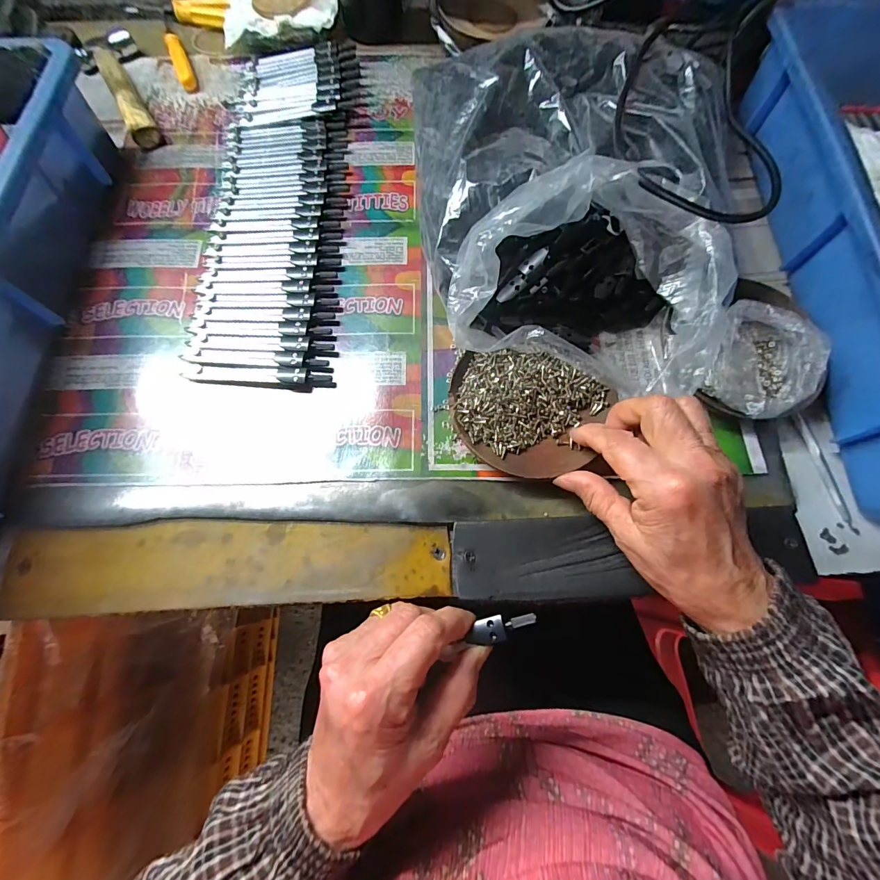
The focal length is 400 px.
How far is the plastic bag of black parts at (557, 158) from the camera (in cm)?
30.1
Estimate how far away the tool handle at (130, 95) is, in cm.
39.0
